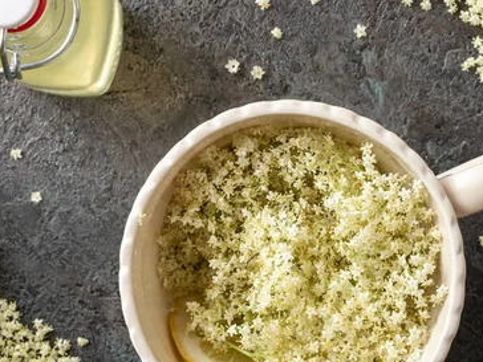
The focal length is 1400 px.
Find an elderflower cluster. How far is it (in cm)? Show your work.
Location: (304, 259)
Edge pixels: (182, 174), (423, 344)
Span in pixels = sqrt((423 - 182)**2 + (344 - 174)**2) = 295 px
Real span ~ 12.2 cm
Distance from the camera = focal length * real span / span in pixels = 1400 * 12.2 / 295 = 57.9 cm
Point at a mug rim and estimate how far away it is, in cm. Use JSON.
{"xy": [378, 139], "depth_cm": 57.6}
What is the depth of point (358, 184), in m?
0.59
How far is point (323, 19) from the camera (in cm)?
66.1
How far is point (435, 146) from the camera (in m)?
0.66
